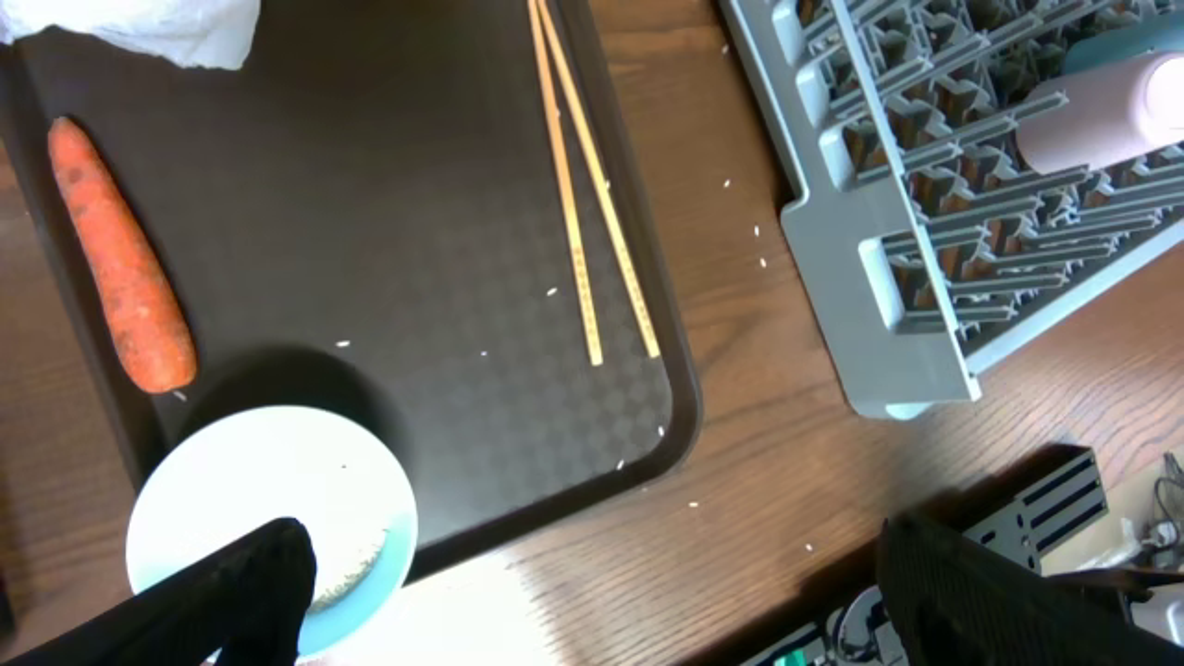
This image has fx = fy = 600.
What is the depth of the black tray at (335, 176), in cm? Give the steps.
Physical size ≈ 30.7 cm
Opposite edges: (84, 347), (638, 186)
Size in pixels = √((638 - 84)² + (347 - 186)²) = 577 px
Distance from the camera = focal length × physical size / size in pixels = 600 × 30.7 / 577 = 31.9 cm
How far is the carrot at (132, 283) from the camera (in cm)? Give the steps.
Physical size ≈ 13.3 cm
Opposite edges: (75, 124), (170, 389)
Size in pixels = √((170 - 75)² + (389 - 124)²) = 282 px
Distance from the camera = focal length × physical size / size in pixels = 600 × 13.3 / 282 = 28.3 cm
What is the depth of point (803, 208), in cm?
40.0
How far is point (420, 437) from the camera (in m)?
0.338
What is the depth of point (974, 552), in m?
0.078
